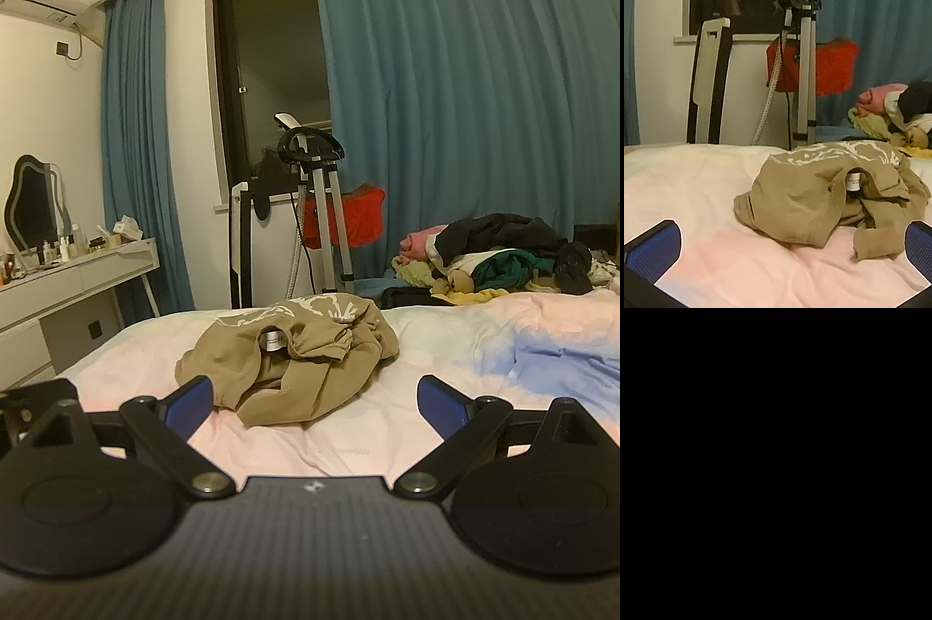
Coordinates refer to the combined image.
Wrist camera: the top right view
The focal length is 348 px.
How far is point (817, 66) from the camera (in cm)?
124.9
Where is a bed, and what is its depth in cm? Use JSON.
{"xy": [660, 184], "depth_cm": 48.6}
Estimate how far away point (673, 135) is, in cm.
178.4
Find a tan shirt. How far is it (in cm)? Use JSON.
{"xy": [828, 198], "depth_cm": 40.4}
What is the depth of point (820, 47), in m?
1.250
